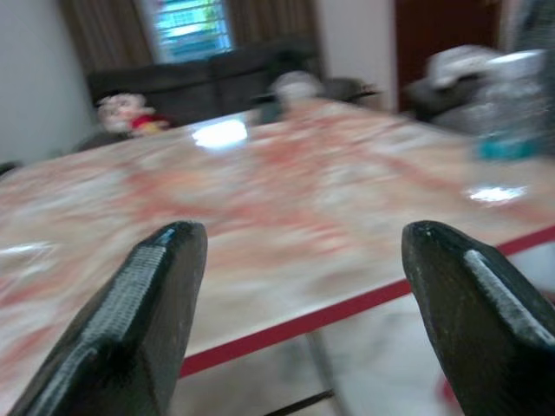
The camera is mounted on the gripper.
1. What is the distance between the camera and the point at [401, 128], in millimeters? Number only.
632
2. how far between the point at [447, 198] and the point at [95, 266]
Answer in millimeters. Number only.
381
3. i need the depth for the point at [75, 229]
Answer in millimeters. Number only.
471
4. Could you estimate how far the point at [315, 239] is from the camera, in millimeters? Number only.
345
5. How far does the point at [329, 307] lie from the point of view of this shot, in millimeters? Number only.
261
